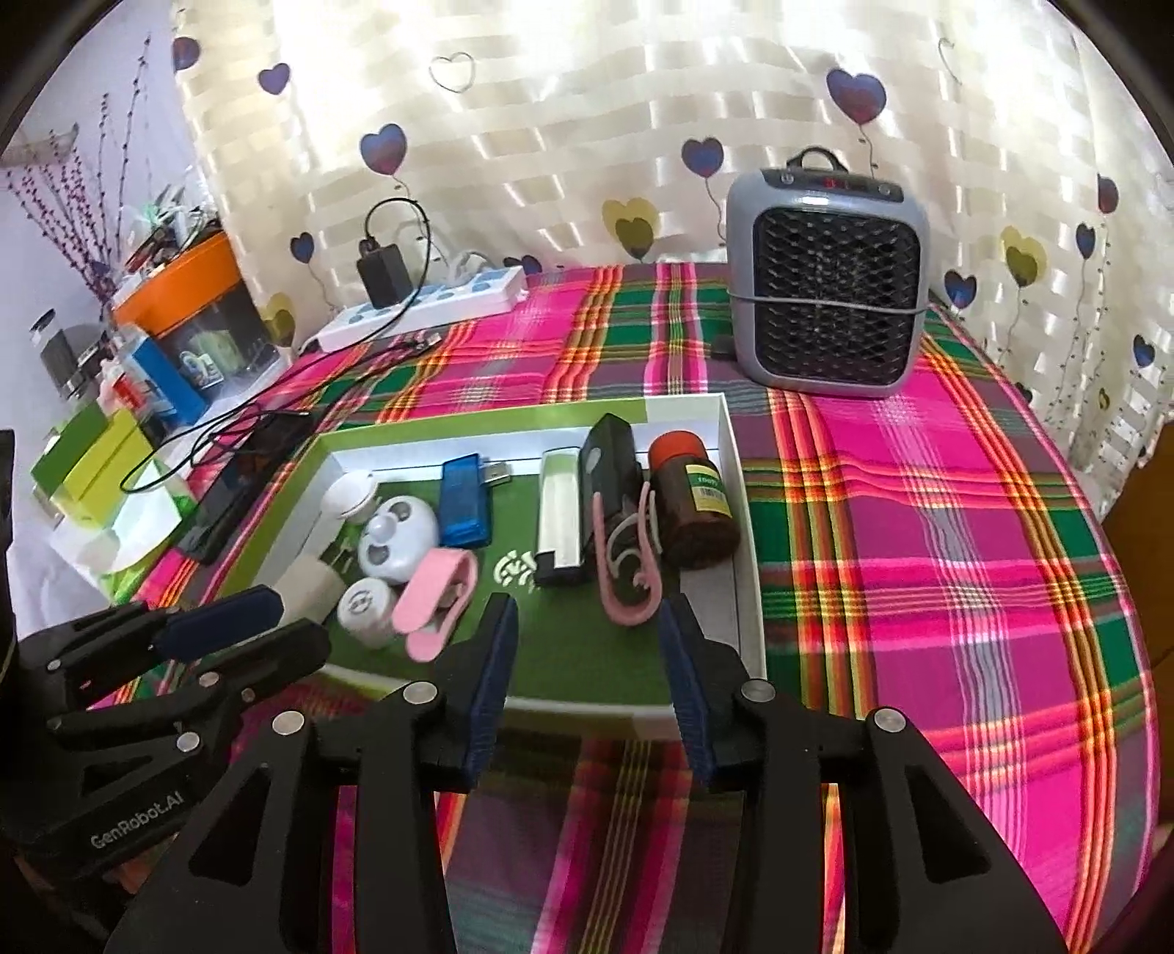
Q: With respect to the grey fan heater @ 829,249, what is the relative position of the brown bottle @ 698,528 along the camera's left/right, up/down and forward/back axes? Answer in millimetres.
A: Left: 82 millimetres / down: 134 millimetres / back: 20 millimetres.
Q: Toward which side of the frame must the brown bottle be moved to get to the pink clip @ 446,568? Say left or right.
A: Left.
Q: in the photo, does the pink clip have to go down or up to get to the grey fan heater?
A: Up.
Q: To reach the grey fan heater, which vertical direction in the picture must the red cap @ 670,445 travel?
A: Up.
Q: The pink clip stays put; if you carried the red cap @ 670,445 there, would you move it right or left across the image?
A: Left.
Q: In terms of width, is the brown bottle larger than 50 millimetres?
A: No.
